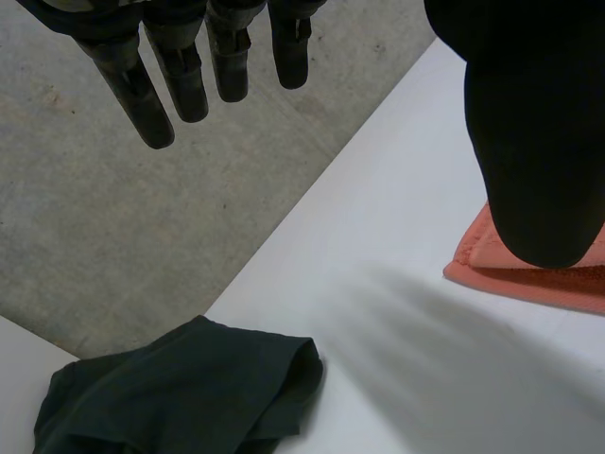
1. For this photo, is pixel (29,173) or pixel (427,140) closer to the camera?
Pixel (427,140)
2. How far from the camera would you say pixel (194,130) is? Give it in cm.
About 63.3 centimetres
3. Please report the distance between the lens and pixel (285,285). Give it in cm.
About 49.0 centimetres
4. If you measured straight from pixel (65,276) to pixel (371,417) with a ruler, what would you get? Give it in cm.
About 57.3 centimetres
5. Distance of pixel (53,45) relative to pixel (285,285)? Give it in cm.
About 49.9 centimetres
